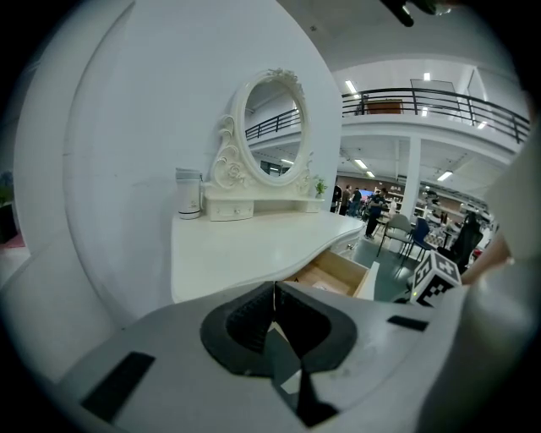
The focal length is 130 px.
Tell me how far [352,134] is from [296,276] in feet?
11.773

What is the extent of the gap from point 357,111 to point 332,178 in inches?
116.33

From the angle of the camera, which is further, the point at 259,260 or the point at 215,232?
the point at 215,232

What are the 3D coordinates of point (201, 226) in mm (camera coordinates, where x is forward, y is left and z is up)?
(380, 227, -29)

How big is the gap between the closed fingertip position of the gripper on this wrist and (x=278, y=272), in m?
0.126

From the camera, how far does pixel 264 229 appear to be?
0.428 meters

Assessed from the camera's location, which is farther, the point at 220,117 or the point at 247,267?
the point at 220,117

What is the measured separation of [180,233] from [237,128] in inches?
18.42

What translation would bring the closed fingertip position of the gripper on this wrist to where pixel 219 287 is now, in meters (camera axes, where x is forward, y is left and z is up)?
(0.061, 0.088, -0.053)

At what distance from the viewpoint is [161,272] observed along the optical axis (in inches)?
17.67

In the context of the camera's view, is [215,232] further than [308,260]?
Yes

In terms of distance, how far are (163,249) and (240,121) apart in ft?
2.140

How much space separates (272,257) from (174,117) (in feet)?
2.006

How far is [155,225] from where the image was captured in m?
0.410

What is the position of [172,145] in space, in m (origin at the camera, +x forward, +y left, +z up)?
(0.376, 0.386, 0.280)

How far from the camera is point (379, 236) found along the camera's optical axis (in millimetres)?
3158

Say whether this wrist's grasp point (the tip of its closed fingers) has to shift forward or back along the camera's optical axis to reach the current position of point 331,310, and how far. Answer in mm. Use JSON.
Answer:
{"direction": "back", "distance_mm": 55}

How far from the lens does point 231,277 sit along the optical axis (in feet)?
0.640

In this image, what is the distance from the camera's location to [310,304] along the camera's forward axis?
0.208 ft

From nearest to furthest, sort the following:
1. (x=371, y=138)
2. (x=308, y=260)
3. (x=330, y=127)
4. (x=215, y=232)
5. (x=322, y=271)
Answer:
(x=308, y=260)
(x=215, y=232)
(x=322, y=271)
(x=330, y=127)
(x=371, y=138)

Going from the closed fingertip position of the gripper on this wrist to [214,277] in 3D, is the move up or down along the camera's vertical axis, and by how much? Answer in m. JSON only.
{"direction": "down", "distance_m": 0.046}

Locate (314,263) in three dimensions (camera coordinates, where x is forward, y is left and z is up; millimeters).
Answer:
(487, -176, -188)

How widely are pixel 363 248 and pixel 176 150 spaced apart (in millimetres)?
3133

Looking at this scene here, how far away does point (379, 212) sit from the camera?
10.365ft

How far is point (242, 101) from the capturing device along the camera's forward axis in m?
0.437

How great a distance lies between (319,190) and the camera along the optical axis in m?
0.919

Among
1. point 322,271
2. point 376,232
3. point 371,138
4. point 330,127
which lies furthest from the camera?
point 376,232
